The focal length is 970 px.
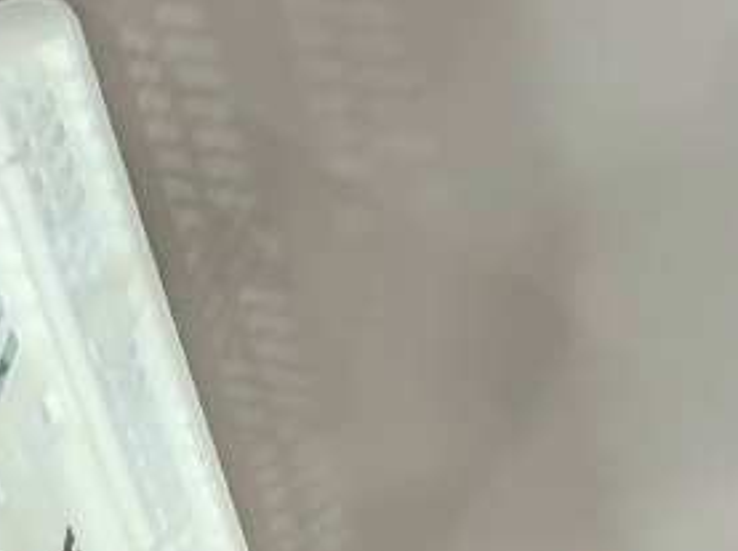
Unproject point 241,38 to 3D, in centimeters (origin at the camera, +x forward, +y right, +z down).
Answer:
(32.5, -4.3, -8.2)

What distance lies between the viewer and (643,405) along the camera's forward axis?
36.3 centimetres

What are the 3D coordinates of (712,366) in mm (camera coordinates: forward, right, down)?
(356, 133, 33)

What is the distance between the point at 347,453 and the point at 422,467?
30 millimetres

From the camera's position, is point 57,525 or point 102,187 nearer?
point 57,525

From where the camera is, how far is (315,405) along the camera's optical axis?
37.2 cm

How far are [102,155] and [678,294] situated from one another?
21.4cm

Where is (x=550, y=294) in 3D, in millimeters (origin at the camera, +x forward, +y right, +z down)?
(350, 66, 6)

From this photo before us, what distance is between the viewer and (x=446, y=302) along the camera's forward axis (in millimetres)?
354

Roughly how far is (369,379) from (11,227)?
160mm

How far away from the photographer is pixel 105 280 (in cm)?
31.5

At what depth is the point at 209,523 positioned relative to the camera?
36.6 centimetres

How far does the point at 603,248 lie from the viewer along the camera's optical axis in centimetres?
34.3

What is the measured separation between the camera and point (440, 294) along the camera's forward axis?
13.89 inches

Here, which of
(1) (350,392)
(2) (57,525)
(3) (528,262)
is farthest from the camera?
(1) (350,392)

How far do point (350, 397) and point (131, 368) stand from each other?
0.288ft

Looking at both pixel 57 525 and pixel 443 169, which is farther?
pixel 443 169

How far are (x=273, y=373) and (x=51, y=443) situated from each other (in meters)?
0.122

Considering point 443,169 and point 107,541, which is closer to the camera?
point 107,541

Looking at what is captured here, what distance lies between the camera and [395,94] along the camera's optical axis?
1.078 feet

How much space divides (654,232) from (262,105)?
0.480ft

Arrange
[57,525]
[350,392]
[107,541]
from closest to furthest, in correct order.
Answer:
[57,525]
[107,541]
[350,392]

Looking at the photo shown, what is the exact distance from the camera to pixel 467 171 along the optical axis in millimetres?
336
